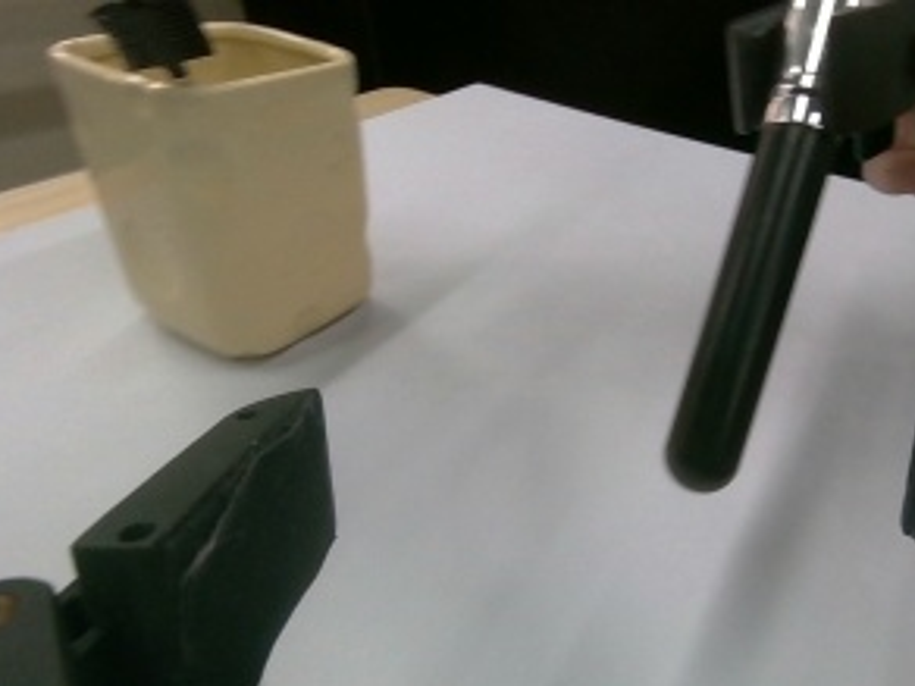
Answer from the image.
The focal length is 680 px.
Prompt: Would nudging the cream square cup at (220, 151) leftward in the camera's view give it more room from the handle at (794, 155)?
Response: yes

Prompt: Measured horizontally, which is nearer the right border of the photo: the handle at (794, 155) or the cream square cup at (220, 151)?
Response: the handle

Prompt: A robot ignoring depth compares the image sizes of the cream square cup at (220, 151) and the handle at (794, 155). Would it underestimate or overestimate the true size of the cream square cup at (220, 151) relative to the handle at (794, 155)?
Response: underestimate

